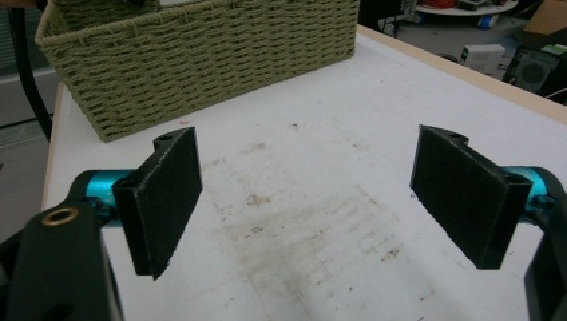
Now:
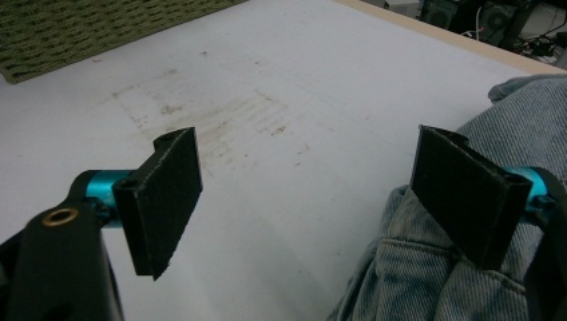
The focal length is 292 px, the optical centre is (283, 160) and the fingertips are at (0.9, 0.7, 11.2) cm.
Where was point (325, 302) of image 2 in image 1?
out of view
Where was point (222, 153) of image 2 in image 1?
[320, 279]
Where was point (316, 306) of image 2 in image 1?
out of view
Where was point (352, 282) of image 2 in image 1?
out of view
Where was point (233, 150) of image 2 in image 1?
[334, 277]
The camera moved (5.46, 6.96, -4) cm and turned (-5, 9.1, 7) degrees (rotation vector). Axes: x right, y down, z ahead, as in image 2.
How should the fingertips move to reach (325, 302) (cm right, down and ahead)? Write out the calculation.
Match in image 1: out of view, so can't triangulate
Depth ≈ 16.9 cm
Right of the camera = (x − centre x) × depth ÷ focal length = (325 − 283) × 16.9 ÷ 292 = 2.4 cm
Down from the camera = (y − centre y) × depth ÷ focal length = (302 − 160) × 16.9 ÷ 292 = 8.2 cm
From the fingertips = (right, down, depth) − fingertips = (2.4, 8.2, 16.9) − (0.9, 0.7, 11.2) = (1.5, 7.5, 5.7) cm
If I closed now, would that point be between the fingertips? no
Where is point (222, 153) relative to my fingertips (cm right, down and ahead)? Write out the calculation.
Match in image 1: (320, 279)
Lens distortion: small
With the camera's turn undone = (320, 279) rotated by (5, -9.1, -7) degrees = (285, 247)
Disparity in y = 247 − 153 = 94 px
Pixels from centre = 247 − 160 = 87 px
Depth = (focal length × move down − pixels from centre × move ahead) ÷ disparity = (292 × 6.96 − 87 × (-4)) ÷ 94 = (2032.32 − (-348)) ÷ 94 = 2380.32 ÷ 94 = 25.3 cm
Right of the camera = (x − centre x) × depth ÷ focal length = (222 − 283) × 25.3 ÷ 292 = -5.3 cm
Down from the camera = (y − centre y) × depth ÷ focal length = (153 − 160) × 25.3 ÷ 292 = -0.6 cm
From the fingertips = (right, down, depth) − fingertips = (-5.3, -0.6, 25.3) − (0.9, 0.7, 11.2) = (-6.2, -1.3, 14.1) cm
If I closed now, would that point be between the fingertips? no
